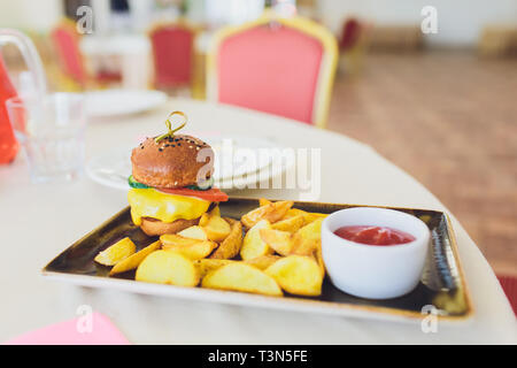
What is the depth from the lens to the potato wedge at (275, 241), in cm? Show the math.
Opposite edges: (261, 237), (291, 237)
Actual span across the line of sight: about 3.6 cm
Span in pixels = 291 - 261 = 30 px
Focal length: about 470 px
Depth = focal length * actual span / span in pixels = 470 * 3.6 / 30 = 56.4 cm
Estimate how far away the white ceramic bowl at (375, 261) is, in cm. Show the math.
Opposite edges: (321, 251), (428, 251)
Actual span across the line of sight: about 11.0 cm
Span in pixels = 428 - 321 = 107 px
Depth = focal length * actual span / span in pixels = 470 * 11.0 / 107 = 48.3 cm
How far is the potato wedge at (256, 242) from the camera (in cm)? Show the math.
Opposite edges: (259, 220), (259, 257)
Actual span across the line of sight: about 4.5 cm
Span in pixels = 257 - 220 = 37 px
Depth = focal length * actual span / span in pixels = 470 * 4.5 / 37 = 57.2 cm
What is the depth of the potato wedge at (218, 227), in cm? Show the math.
Opposite edges: (207, 237), (226, 220)
Actual span across the line of sight: about 3.4 cm
Span in pixels = sqrt((226 - 207)^2 + (237 - 220)^2) = 25 px
Depth = focal length * actual span / span in pixels = 470 * 3.4 / 25 = 63.9 cm
